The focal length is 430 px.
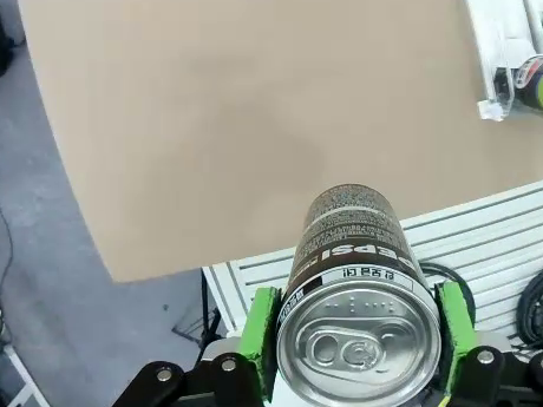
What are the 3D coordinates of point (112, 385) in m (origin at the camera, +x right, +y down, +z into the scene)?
(-0.756, 0.868, 1.819)

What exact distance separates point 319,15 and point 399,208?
22.5cm

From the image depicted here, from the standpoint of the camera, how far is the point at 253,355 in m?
0.111

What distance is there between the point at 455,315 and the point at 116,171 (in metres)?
0.445

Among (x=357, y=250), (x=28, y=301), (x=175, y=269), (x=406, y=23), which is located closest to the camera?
(x=357, y=250)

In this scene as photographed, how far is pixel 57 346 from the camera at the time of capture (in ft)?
5.831

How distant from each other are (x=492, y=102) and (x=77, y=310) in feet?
5.791

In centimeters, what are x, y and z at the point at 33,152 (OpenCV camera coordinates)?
(-91.1, -18.1, 145.6)

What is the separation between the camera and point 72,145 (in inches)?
18.93

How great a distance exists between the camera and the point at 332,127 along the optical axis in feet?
1.444

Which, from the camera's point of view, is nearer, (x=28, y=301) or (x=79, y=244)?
(x=79, y=244)

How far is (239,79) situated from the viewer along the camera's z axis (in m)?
0.434

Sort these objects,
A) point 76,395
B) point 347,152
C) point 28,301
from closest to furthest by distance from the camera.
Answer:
point 347,152 → point 28,301 → point 76,395

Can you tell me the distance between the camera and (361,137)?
1.444 feet

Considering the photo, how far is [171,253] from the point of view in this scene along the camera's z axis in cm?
51.3

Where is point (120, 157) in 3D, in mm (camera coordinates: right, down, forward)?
(-176, -52, 478)

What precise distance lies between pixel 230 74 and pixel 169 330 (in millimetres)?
1435

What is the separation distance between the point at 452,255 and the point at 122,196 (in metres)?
0.493

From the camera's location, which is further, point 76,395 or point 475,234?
point 76,395

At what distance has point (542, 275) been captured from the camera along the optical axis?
2.031 feet

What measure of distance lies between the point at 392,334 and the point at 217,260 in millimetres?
408

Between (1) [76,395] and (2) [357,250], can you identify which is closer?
(2) [357,250]

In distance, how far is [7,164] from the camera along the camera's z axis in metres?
1.489
